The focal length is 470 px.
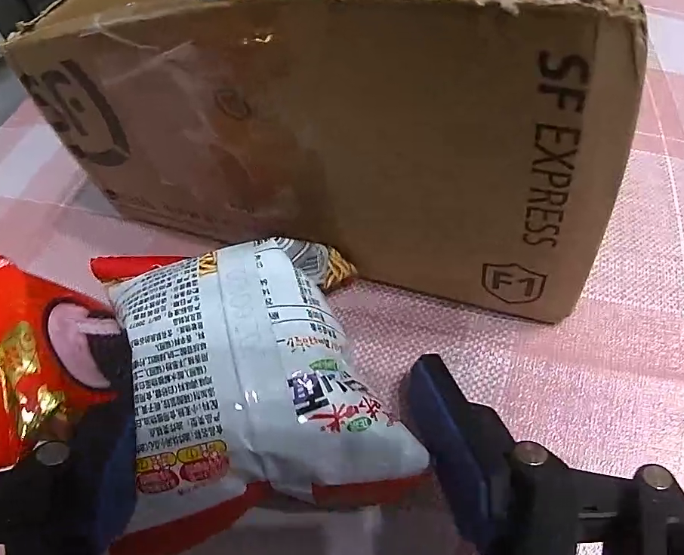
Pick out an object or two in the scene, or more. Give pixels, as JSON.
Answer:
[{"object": "white snack bag", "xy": [261, 376]}, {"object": "red snack bag", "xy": [20, 354]}, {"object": "cardboard box", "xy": [344, 150]}]

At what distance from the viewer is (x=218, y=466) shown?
9.4 cm

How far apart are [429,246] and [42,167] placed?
309 mm

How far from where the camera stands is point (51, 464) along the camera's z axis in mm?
68

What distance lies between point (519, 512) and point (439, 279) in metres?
0.095

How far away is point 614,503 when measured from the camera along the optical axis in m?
0.070

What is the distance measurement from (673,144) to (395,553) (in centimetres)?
21.3

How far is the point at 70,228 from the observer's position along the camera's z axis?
24.1 cm

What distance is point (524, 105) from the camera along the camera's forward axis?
8.2 centimetres

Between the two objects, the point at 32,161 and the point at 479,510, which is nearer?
the point at 479,510

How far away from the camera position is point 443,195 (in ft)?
0.383

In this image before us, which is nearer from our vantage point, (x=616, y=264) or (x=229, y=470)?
(x=229, y=470)

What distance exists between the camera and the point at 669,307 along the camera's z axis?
14.2cm

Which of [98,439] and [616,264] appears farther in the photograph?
[616,264]

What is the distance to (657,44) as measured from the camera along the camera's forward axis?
8.70 inches

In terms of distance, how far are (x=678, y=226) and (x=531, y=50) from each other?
5.48 inches

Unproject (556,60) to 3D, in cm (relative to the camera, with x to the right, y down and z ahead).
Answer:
(3.9, -3.7, 7.0)

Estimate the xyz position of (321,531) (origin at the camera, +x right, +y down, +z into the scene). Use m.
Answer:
(-0.004, 0.080, 0.130)
